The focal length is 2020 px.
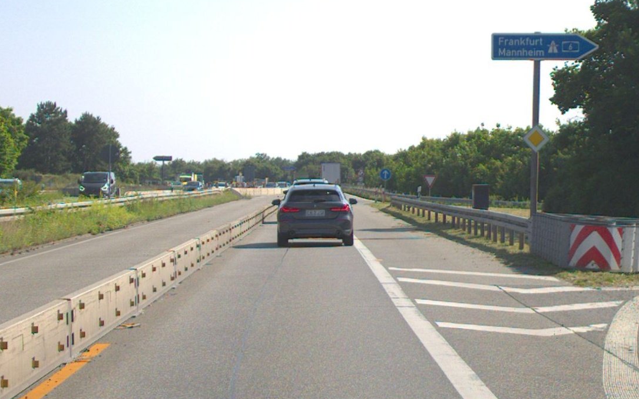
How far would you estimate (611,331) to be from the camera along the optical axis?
21.3 metres

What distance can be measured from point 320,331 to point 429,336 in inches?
51.6

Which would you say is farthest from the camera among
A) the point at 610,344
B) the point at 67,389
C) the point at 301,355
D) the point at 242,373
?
the point at 610,344

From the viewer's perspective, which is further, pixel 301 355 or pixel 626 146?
pixel 626 146

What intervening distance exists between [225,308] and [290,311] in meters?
1.29

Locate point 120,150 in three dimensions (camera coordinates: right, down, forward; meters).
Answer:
(-7.78, -1.92, 78.96)

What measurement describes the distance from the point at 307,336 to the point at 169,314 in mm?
4057

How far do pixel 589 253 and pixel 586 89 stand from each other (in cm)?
4033

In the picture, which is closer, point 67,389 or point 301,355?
point 67,389

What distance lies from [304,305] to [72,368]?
870 cm

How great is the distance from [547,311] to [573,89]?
48.8 m

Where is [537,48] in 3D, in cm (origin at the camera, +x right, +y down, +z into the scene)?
(617, -424, 5697)

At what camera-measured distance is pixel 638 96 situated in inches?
2856

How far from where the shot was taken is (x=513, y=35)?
5705 cm

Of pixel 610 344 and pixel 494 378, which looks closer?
pixel 494 378

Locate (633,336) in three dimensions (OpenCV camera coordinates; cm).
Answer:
(315, 137, 2018)

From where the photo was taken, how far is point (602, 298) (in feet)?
89.3

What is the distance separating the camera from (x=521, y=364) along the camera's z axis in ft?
56.4

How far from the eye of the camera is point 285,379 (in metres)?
15.7

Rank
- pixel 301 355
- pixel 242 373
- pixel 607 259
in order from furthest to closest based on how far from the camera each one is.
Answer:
pixel 607 259 → pixel 301 355 → pixel 242 373

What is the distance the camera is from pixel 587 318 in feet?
75.9

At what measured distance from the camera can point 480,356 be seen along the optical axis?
17978 millimetres

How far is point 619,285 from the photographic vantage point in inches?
1178
